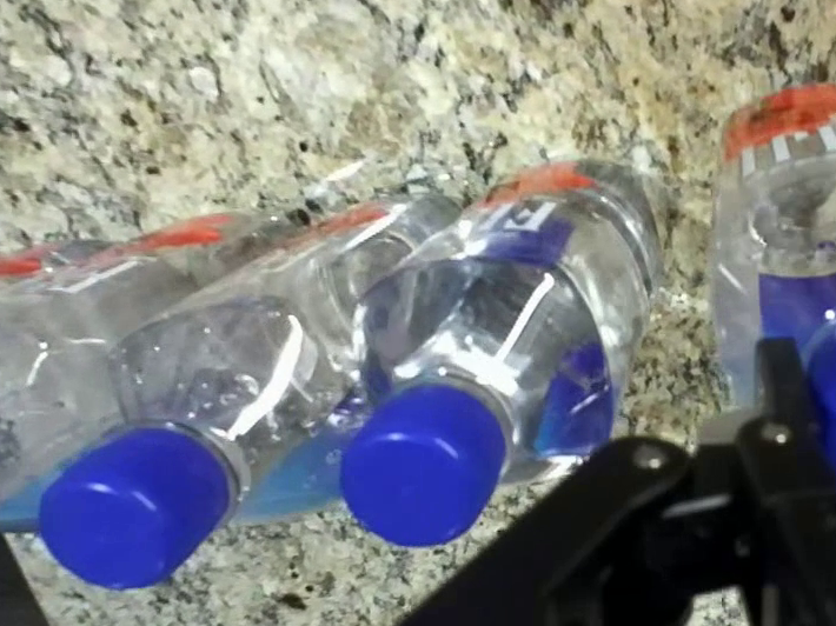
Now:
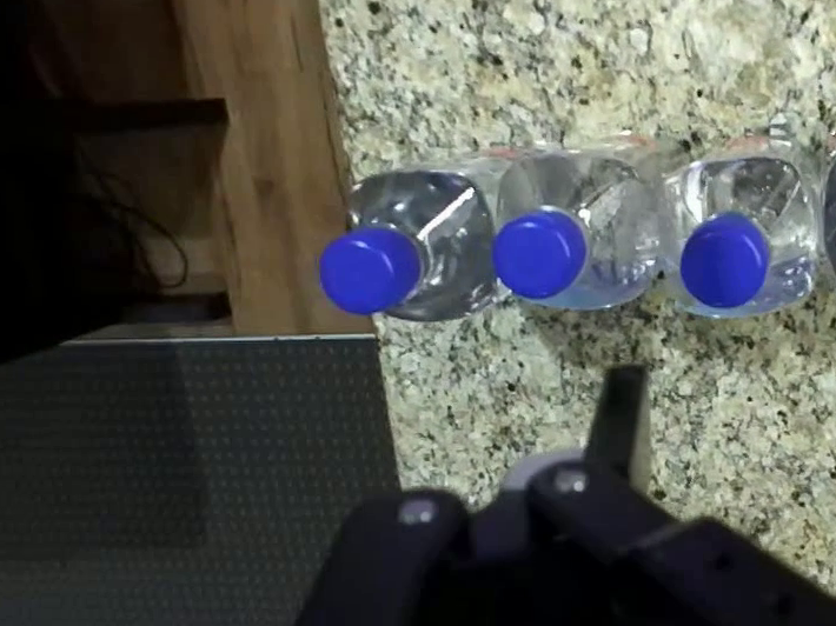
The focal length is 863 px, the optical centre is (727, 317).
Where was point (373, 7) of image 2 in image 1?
out of view
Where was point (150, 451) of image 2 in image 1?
hidden
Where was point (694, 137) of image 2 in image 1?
[310, 204]
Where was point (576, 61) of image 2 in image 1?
[127, 118]
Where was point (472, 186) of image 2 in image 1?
out of view
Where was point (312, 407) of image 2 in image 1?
hidden
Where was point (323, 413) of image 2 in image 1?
hidden
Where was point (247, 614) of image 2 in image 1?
out of view
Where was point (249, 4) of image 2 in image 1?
out of view
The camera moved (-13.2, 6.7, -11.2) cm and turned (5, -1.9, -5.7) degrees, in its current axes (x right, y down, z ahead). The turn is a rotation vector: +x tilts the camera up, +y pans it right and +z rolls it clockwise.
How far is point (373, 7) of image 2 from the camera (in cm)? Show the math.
Same point in image 1: out of view, so can't triangulate
Depth by eye ≈ 46.2 cm
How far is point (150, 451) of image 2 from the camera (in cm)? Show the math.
Same point in image 1: hidden, so can't triangulate
Depth by eye ≈ 156.8 cm
